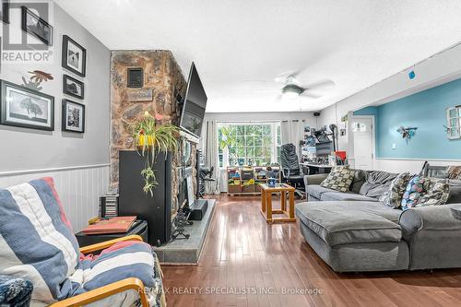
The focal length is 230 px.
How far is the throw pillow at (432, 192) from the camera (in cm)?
230.5
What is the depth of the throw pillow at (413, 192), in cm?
251.2
